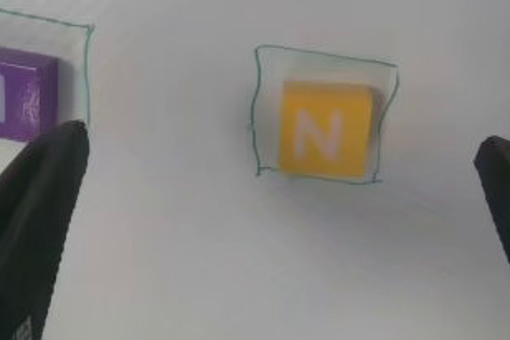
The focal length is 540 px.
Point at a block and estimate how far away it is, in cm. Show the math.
Location: (7, 76)
Endpoints: (6, 137), (9, 48)
Apparent size = sqrt((9 - 6)^2 + (137 - 48)^2) = 89 px
Physical size: about 3.1 cm
Depth = focal length * physical size / apparent size = 540 * 3.1 / 89 = 18.8 cm
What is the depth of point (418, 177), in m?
0.202
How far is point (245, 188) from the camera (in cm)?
21.0
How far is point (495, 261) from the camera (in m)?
0.214
